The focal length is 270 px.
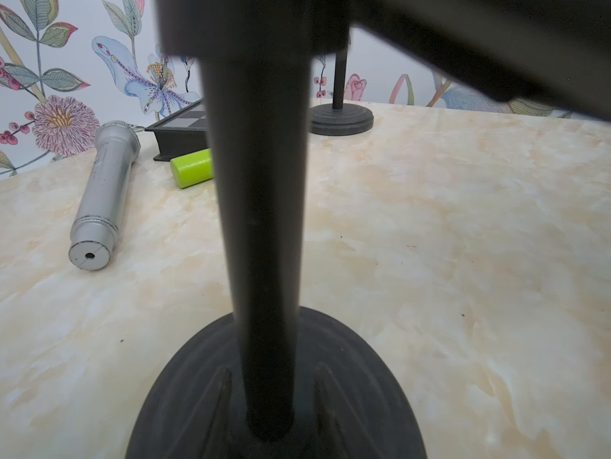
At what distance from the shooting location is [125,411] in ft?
0.39

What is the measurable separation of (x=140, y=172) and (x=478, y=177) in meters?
0.38

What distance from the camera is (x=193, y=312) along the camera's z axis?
0.531 feet

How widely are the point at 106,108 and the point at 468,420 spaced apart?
56.8cm

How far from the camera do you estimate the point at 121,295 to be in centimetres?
16.9

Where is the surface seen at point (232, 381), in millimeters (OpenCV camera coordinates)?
(-27, 51, 95)

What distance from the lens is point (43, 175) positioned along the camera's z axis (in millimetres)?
320

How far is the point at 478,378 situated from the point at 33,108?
552 mm

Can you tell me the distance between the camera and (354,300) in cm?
17.4

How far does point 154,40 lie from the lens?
1.519ft

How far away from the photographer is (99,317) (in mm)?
156

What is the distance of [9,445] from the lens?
0.10 meters

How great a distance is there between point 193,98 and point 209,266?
0.51m

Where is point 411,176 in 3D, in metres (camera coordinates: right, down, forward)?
(0.111, -0.054, 0.305)

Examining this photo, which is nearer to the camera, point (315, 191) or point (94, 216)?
point (94, 216)

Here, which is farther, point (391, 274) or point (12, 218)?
point (12, 218)

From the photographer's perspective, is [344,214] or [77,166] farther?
[77,166]

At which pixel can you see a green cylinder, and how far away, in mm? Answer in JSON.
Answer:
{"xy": [190, 168], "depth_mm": 276}
